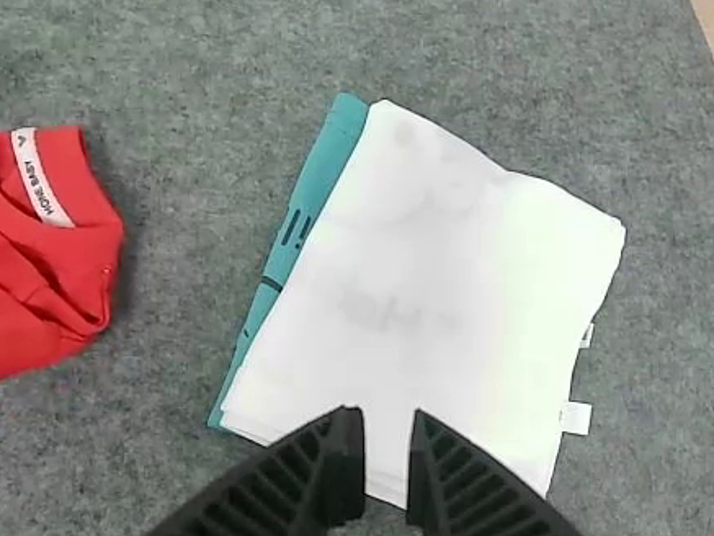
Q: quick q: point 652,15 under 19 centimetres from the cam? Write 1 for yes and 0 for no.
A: 0
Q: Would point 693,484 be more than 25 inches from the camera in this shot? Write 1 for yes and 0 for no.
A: 0
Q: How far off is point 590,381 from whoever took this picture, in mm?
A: ~373 millimetres
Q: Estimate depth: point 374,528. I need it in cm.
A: ~32.3 centimetres
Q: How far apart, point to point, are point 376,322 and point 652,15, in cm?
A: ~29.7 centimetres
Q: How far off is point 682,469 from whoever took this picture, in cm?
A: ~36.8 centimetres
